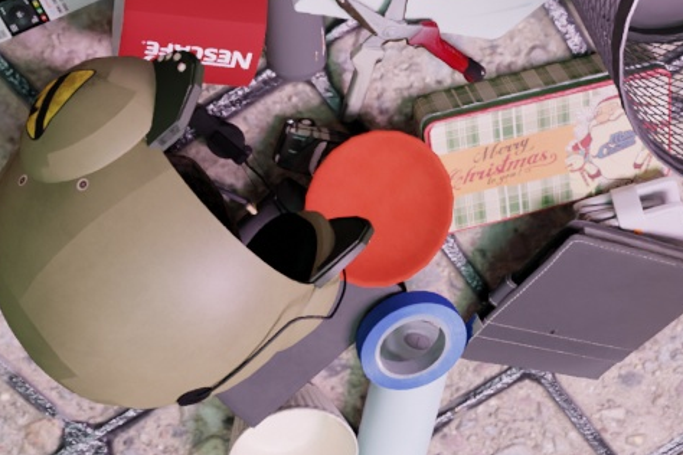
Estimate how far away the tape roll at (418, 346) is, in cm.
107.8
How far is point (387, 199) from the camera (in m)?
1.003
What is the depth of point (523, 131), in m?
1.043
